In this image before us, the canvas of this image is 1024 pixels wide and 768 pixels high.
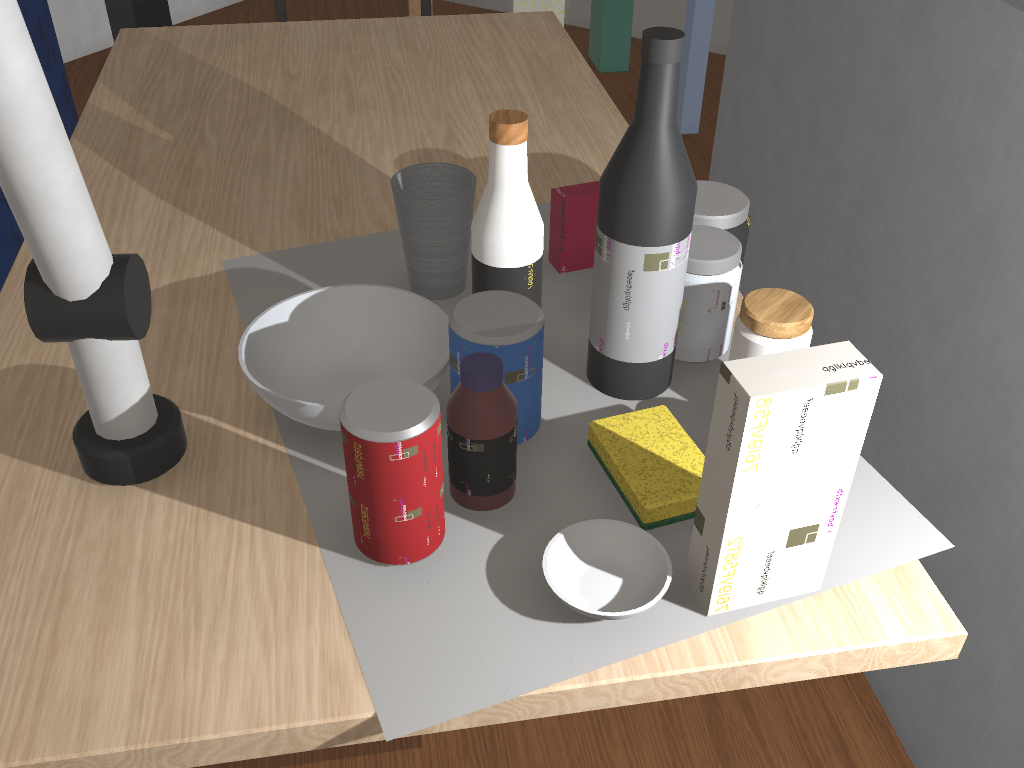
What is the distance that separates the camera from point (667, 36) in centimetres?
69.7

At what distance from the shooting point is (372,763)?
1.407 metres

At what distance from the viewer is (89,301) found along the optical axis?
672 millimetres

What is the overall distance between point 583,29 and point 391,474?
3.746 m

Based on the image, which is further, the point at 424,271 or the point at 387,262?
the point at 387,262

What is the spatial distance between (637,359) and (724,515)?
240 millimetres

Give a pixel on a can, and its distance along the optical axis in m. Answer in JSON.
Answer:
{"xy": [394, 470], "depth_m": 0.640}

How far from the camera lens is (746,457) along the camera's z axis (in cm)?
58.1

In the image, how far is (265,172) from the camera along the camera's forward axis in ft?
3.961

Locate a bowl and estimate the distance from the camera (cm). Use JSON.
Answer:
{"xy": [607, 568], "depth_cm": 69.4}

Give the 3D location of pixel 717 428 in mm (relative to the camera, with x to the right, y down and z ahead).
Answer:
(125, 27, 601)

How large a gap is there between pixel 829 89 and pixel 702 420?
2.802ft

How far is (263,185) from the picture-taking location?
3.867ft

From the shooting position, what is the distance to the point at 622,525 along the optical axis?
0.700 m

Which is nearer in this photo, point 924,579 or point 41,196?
point 41,196

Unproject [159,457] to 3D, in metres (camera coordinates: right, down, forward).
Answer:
(-0.270, 0.056, 0.758)

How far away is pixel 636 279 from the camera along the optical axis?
781mm

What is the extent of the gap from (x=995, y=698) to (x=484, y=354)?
2.904 feet

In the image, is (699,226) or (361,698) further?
(699,226)
